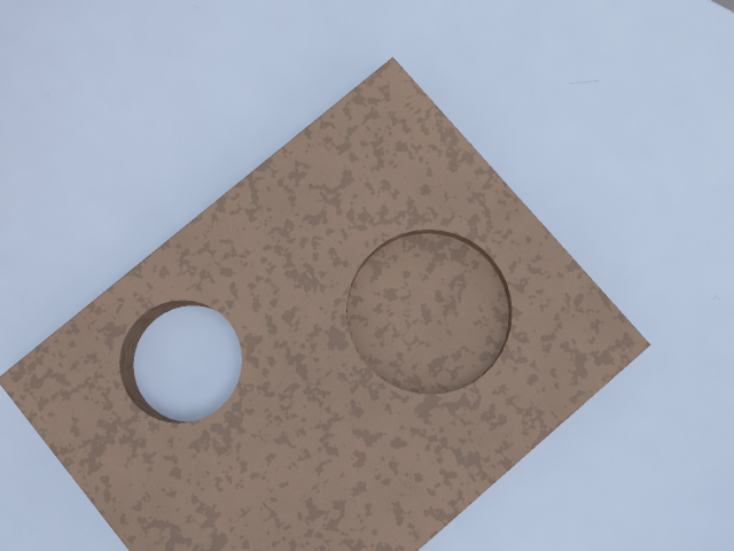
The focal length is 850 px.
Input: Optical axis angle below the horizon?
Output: Approx. 82°
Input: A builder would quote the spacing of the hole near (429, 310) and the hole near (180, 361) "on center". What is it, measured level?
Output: Approx. 80 millimetres
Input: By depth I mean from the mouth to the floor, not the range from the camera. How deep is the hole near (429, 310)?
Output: Approx. 7 millimetres
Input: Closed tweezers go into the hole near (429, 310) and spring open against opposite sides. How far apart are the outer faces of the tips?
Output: Approx. 52 millimetres
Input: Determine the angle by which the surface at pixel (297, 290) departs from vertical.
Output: Approx. 90°
